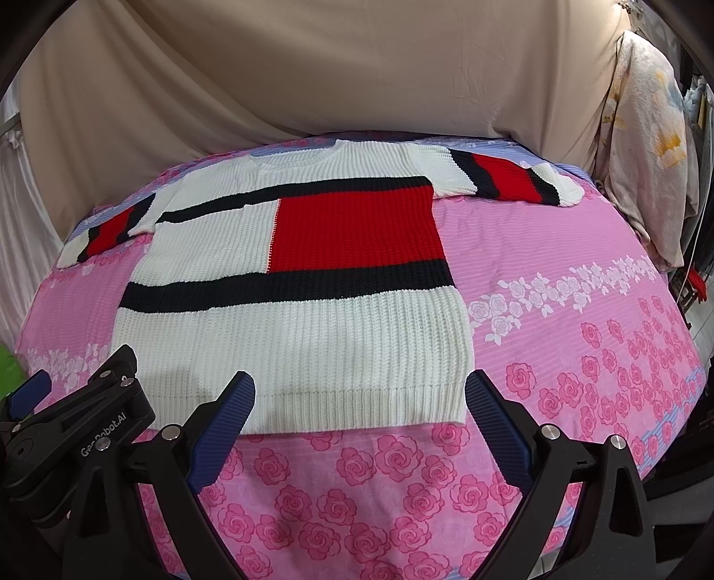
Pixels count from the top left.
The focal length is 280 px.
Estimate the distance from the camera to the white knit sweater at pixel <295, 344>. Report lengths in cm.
26.7 centimeters

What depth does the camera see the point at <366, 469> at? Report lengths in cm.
19.5 centimeters

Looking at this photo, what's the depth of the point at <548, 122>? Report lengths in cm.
42.0 centimeters

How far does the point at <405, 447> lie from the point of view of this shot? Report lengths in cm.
20.6 centimeters

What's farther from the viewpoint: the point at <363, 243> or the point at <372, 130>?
the point at <372, 130>

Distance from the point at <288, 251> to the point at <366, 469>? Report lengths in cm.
26.9 centimeters

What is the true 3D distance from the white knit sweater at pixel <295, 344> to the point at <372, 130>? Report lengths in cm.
52.5 centimeters

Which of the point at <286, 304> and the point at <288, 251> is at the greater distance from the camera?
the point at <288, 251>

